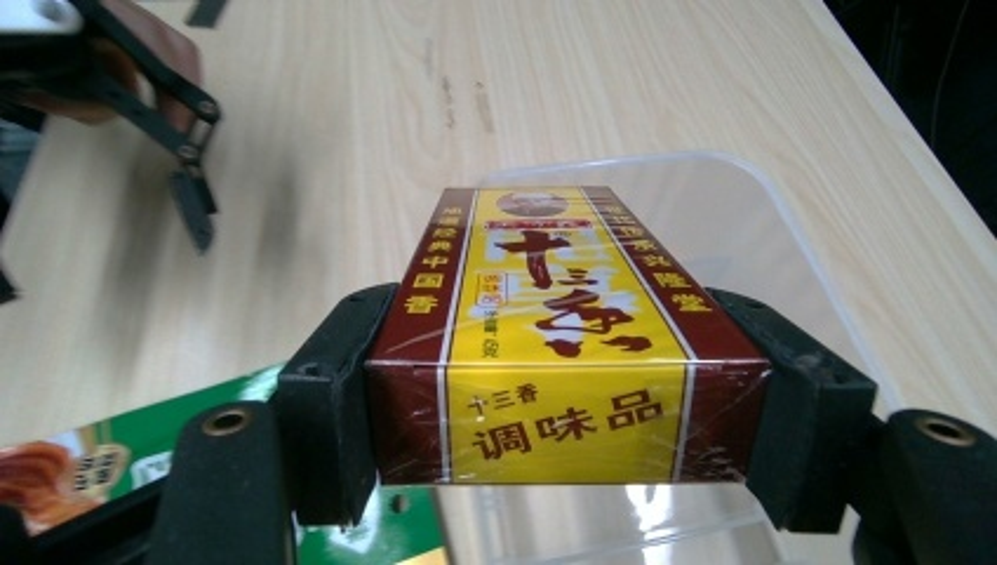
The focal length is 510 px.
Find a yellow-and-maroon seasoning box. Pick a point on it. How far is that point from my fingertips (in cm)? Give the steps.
Where the fingertips would meet: at (538, 322), depth: about 11.2 cm
Yellow-and-maroon seasoning box: at (565, 370), depth: about 7.4 cm
Ahead = object depth - fingertip depth = 7.4 - 11.2 = -3.8 cm
Right of the fingertips: about 0.1 cm
Down from the fingertips: about 0.4 cm
Total distance = sqrt(ahead^2 + right^2 + down^2) = sqrt((-3.8)^2 + 0.1^2 + 0.4^2) = 3.8 cm
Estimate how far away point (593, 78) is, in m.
0.383
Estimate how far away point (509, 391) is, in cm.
7.5
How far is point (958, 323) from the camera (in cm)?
29.9
